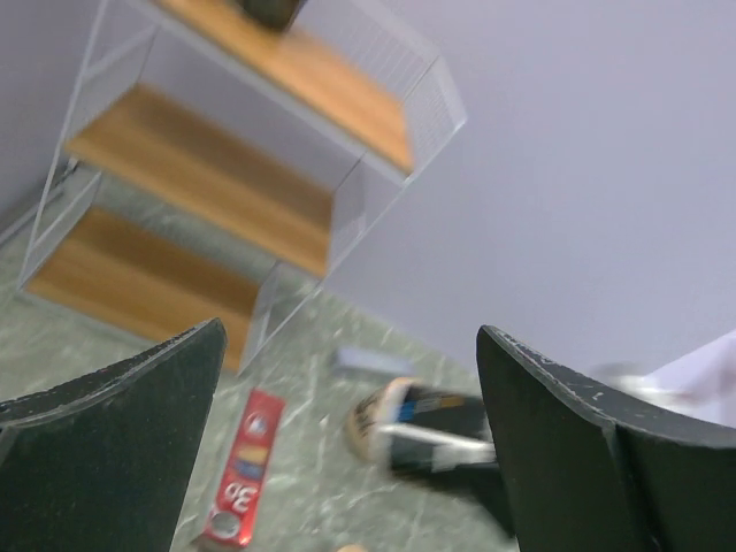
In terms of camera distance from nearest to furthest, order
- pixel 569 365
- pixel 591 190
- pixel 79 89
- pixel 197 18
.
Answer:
1. pixel 197 18
2. pixel 79 89
3. pixel 591 190
4. pixel 569 365

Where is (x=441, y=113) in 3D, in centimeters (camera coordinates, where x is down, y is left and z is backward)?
(-17.1, -7.7, -46.4)

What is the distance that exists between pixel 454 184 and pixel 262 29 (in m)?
0.412

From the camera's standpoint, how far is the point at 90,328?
1.918 ft

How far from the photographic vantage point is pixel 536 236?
0.806 meters

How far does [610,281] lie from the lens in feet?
2.797

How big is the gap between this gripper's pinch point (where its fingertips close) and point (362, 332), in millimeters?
769

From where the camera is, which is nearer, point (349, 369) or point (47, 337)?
point (47, 337)

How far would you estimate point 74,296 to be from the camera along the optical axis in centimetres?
58.4

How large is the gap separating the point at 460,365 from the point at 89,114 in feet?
2.835

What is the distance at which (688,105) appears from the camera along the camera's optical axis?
0.641m

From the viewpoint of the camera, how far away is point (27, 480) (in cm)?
6.5

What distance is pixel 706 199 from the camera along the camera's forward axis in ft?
2.390

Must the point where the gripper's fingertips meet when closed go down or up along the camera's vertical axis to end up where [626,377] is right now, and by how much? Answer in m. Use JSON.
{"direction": "down", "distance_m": 0.054}

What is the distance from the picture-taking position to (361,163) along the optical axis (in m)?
0.648

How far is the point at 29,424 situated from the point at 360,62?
572mm

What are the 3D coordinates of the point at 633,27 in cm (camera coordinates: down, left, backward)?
(-33.1, -35.0, -58.4)

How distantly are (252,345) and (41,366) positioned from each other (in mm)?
267

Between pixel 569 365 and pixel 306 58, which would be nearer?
pixel 306 58

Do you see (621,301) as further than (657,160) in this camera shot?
Yes

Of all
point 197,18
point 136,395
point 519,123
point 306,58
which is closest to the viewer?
point 136,395

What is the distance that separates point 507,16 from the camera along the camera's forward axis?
23.17 inches

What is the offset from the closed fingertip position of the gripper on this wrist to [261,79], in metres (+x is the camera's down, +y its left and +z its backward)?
(-0.190, 0.085, -0.239)

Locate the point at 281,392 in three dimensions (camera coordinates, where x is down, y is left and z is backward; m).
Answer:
(0.178, 0.133, -0.704)

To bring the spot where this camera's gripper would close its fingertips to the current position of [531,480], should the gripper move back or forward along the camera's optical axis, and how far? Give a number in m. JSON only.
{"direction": "back", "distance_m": 0.051}

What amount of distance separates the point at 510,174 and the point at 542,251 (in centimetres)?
17.5

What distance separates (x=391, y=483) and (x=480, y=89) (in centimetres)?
62.2
